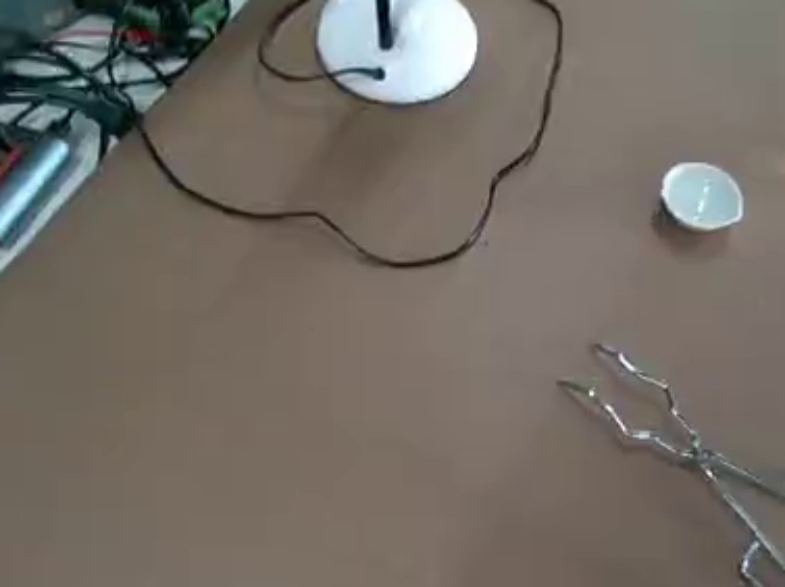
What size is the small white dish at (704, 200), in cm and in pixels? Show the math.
Physical span ≈ 6.7 cm
Edges: (663, 197), (742, 197)
Span in pixels = 742 - 663 = 79 px
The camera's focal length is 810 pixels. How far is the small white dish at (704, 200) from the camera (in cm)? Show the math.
Depth = focal length × physical span / span in pixels = 810 × 6.7 / 79 = 68.7 cm
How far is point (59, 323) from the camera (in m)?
0.579
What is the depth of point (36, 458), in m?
0.541
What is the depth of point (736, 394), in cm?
61.6
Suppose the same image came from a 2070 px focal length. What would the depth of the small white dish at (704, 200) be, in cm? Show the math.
Depth = focal length × physical span / span in pixels = 2070 × 6.7 / 79 = 175.6 cm
